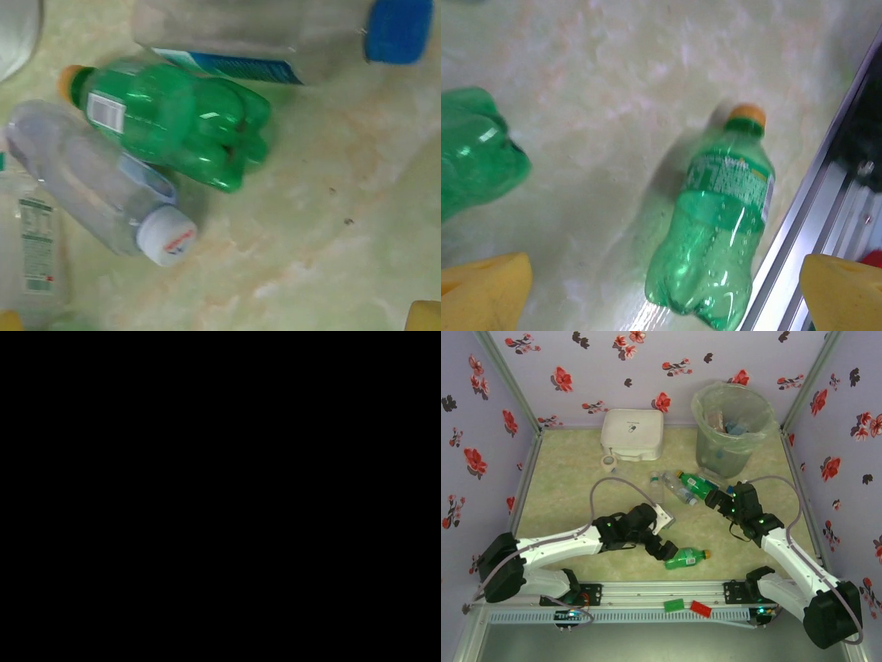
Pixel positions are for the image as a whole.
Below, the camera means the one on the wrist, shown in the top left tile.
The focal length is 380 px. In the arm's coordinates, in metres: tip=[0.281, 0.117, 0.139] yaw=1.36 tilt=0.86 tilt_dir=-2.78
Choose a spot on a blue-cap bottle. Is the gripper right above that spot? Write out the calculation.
Blue-cap bottle: pixel (272, 22)
Going straight down, the gripper lands at: (343, 296)
Gap right in the picture: about -0.004 m
Gap up in the picture: about 0.129 m
Picture right, in the arm's axes = (cos(yaw), sin(yaw)) = (cos(1.36), sin(1.36)) = (0.209, 0.978)
Picture up, in the arm's axes = (-sin(yaw), cos(yaw)) = (-0.978, 0.209)
Move = gap right * picture right + gap up * picture up = -0.004 * (0.209, 0.978) + 0.129 * (-0.978, 0.209) = (-0.127, 0.023) m
Goal = tip + move = (0.281, 0.117) + (-0.127, 0.023) = (0.154, 0.140) m
Distance to move = sqrt((-0.127)^2 + 0.023^2) = 0.129 m
Lined up (within 0.02 m)? 0.129 >= 0.02, so no
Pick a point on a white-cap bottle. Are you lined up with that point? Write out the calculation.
White-cap bottle: pixel (100, 186)
Going straight down, the gripper lands at: (343, 296)
Gap right in the picture: about -0.118 m
Gap up in the picture: about 0.065 m
Picture right, in the arm's axes = (cos(yaw), sin(yaw)) = (cos(1.36), sin(1.36)) = (0.209, 0.978)
Picture up, in the arm's axes = (-sin(yaw), cos(yaw)) = (-0.978, 0.209)
Move = gap right * picture right + gap up * picture up = -0.118 * (0.209, 0.978) + 0.065 * (-0.978, 0.209) = (-0.088, -0.102) m
Goal = tip + move = (0.281, 0.117) + (-0.088, -0.102) = (0.193, 0.015) m
Distance to move = sqrt((-0.088)^2 + (-0.102)^2) = 0.135 m
Lined up (within 0.02 m)? 0.135 >= 0.02, so no
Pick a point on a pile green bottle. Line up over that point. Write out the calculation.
Pile green bottle: pixel (175, 120)
Going straight down, the gripper lands at: (343, 296)
Gap right in the picture: about -0.060 m
Gap up in the picture: about 0.090 m
Picture right, in the arm's axes = (cos(yaw), sin(yaw)) = (cos(1.36), sin(1.36)) = (0.209, 0.978)
Picture up, in the arm's axes = (-sin(yaw), cos(yaw)) = (-0.978, 0.209)
Move = gap right * picture right + gap up * picture up = -0.060 * (0.209, 0.978) + 0.090 * (-0.978, 0.209) = (-0.101, -0.040) m
Goal = tip + move = (0.281, 0.117) + (-0.101, -0.040) = (0.180, 0.077) m
Distance to move = sqrt((-0.101)^2 + (-0.040)^2) = 0.109 m
Lined up to begin with (within 0.02 m)? 0.109 >= 0.02, so no
